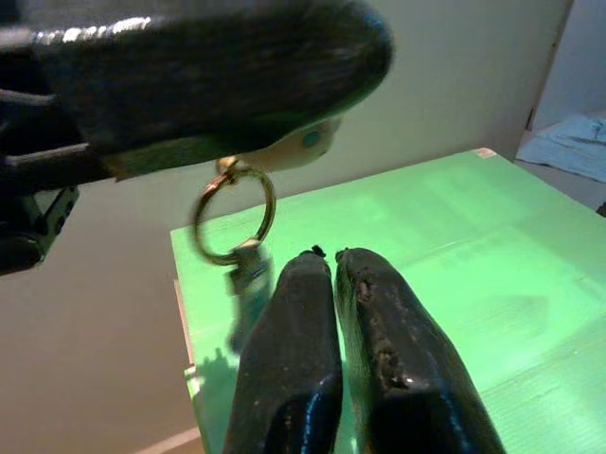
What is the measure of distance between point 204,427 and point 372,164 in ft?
1.175

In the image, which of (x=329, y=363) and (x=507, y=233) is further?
(x=507, y=233)

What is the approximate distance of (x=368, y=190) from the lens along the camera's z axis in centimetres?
48.7

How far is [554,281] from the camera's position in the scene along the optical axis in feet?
1.173

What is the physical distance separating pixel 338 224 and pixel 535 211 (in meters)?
0.230

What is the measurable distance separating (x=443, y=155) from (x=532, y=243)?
0.184 m

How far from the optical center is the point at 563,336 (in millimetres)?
311

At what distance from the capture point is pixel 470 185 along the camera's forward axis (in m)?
0.485

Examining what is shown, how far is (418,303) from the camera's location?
0.230 ft

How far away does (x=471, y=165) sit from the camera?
522 mm

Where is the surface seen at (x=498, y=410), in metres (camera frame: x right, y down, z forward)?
(0.139, 0.134, 0.268)

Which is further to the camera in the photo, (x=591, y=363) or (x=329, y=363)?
(x=591, y=363)

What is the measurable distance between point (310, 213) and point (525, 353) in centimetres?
25.7

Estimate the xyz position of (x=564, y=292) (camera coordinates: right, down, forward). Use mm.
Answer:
(241, 64, 346)

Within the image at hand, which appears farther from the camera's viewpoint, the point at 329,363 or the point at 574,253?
the point at 574,253

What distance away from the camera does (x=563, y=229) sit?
0.413 metres

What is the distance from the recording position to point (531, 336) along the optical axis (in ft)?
1.028

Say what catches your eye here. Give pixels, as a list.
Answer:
- small key (248, 275)
- brass ring (234, 213)
